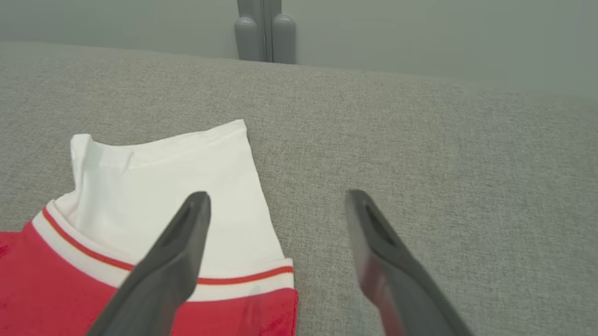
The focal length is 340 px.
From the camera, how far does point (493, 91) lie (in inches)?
10.65

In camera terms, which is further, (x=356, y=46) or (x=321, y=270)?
(x=356, y=46)

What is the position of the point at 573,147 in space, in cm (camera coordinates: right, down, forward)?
(18.4, -1.3, 24.5)

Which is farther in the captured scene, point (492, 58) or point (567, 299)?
point (492, 58)

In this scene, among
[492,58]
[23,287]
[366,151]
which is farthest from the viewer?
[492,58]

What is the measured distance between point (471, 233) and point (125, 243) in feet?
0.627

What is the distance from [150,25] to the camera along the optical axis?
1.811 feet

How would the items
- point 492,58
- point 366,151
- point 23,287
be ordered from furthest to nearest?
point 492,58
point 366,151
point 23,287

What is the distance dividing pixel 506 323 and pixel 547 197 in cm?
8.8

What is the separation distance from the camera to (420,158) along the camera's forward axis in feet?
0.737

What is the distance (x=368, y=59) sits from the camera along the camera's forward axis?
0.561 metres

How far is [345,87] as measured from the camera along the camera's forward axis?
0.258 m

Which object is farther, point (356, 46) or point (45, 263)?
point (356, 46)

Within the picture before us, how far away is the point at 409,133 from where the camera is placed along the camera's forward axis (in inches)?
9.31

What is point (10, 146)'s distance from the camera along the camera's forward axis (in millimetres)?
214

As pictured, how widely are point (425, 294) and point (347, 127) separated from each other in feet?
0.561

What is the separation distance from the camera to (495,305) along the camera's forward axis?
178 mm

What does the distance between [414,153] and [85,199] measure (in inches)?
7.97

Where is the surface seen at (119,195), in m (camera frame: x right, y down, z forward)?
(-0.106, 0.016, 0.194)

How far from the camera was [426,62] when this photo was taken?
0.549 m

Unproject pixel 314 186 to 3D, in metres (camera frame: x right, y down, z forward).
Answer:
(0.010, 0.011, 0.206)

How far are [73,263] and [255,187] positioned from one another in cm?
10.6

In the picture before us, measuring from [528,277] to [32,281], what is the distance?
0.853 ft
